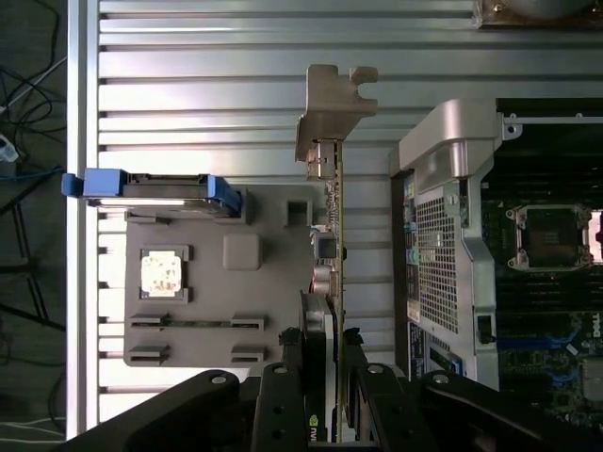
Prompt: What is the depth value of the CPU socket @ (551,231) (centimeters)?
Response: Maybe 41.5 cm.

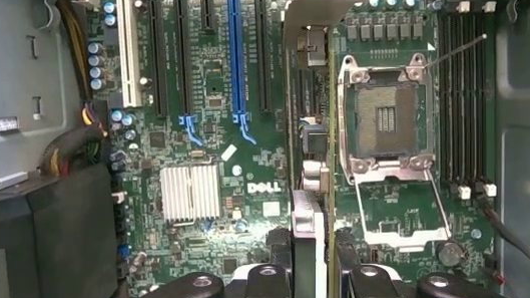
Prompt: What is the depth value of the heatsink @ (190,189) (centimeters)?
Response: Maybe 30.8 cm.

